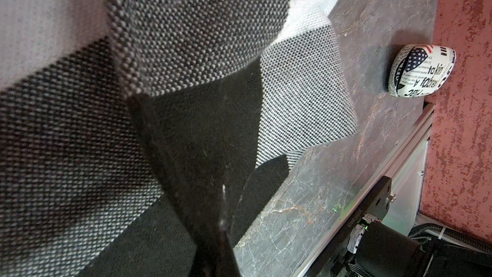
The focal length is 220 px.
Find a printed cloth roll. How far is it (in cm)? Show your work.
Location: (420, 71)
Edge pixels: (421, 96), (422, 44)
Size in the image = sqrt((422 - 421)**2 + (96 - 44)**2) = 52 px
True size ~ 6.2 cm
Distance from the camera = focal length * true size / size in the image = 220 * 6.2 / 52 = 26.2 cm
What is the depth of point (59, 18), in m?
0.08
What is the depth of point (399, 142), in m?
0.36
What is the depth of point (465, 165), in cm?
43.5
